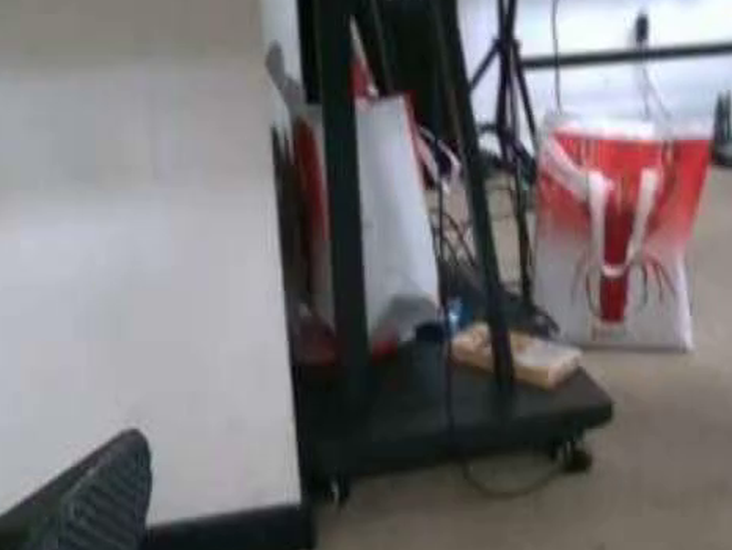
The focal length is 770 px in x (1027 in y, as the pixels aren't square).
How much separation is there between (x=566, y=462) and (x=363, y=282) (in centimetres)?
33.2

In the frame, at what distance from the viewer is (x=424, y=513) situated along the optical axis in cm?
94.7

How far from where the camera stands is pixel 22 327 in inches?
31.71

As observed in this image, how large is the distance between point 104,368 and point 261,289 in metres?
0.18

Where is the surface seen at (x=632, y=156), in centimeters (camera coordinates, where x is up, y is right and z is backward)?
(15.0, 45.8, -130.1)

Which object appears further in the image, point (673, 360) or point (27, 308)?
point (673, 360)

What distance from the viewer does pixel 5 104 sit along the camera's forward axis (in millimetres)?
765

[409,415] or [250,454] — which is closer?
[250,454]

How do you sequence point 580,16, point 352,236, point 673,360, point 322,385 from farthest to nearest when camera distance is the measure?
point 580,16, point 673,360, point 322,385, point 352,236

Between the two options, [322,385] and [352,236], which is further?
[322,385]

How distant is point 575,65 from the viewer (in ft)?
8.91

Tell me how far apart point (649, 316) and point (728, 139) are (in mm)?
1992

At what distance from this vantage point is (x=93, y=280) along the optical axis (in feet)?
2.65

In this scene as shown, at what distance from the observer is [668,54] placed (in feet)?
9.19

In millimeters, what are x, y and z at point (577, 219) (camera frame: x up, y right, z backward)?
(70, 369, -1319)

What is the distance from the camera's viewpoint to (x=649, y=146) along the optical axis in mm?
1294

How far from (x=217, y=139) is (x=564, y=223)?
736mm

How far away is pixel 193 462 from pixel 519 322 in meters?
0.61

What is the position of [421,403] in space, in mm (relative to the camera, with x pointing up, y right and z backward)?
(-132, 78, -1023)

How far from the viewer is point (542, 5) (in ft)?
9.47

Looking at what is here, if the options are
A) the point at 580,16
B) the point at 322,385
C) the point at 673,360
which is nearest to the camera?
the point at 322,385

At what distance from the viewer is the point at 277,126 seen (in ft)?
3.66

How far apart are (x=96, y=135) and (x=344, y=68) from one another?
0.962 ft
